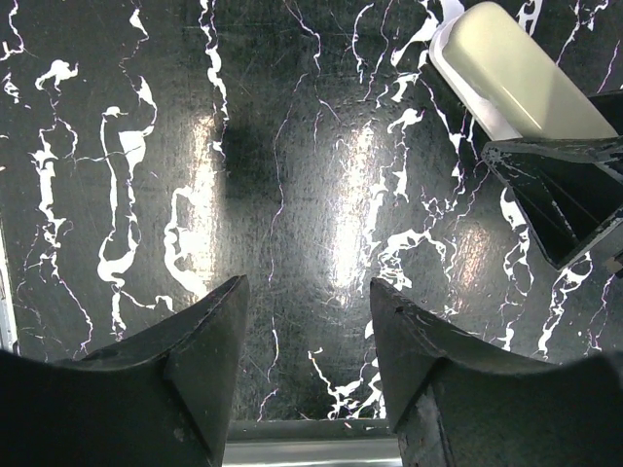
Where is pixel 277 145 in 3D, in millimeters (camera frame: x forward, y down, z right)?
(220, -53, -20)

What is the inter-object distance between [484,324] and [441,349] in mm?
235

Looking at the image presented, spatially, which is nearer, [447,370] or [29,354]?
[447,370]

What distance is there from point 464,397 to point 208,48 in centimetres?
20.3

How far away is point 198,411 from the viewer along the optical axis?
0.285 feet

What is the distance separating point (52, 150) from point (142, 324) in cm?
11.6

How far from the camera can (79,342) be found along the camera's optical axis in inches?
9.56

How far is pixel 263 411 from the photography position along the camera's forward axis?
0.282m

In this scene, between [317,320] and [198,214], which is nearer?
[198,214]

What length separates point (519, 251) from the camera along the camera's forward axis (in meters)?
0.269

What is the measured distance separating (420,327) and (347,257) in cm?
15.7

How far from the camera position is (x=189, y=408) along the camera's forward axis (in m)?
0.080

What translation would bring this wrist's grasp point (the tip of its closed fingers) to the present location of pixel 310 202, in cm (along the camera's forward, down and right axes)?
(8.5, -4.0, 0.0)

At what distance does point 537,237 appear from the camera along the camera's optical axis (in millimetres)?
196

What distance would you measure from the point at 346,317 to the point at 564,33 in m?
0.222

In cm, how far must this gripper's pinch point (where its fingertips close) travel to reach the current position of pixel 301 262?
9.8

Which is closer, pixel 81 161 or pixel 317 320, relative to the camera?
pixel 81 161

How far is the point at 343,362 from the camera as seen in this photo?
0.913 ft

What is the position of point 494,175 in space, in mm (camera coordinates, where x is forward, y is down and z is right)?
(247, -40, 118)

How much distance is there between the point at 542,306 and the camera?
28.8 centimetres

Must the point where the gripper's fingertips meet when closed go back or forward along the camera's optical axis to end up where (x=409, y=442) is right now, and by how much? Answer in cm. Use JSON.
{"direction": "back", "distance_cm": 5.6}

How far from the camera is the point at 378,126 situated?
225 millimetres

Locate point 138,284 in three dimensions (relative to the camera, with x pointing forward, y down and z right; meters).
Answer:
(0.236, 0.030, -0.109)

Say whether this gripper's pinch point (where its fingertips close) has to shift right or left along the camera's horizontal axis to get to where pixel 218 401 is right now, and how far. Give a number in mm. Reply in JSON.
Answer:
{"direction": "left", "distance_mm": 24}

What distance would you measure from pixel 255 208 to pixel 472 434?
18.7 cm

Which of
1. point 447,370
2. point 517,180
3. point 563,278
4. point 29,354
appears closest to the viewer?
point 447,370

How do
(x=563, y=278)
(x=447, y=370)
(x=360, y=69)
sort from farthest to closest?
(x=563, y=278)
(x=360, y=69)
(x=447, y=370)
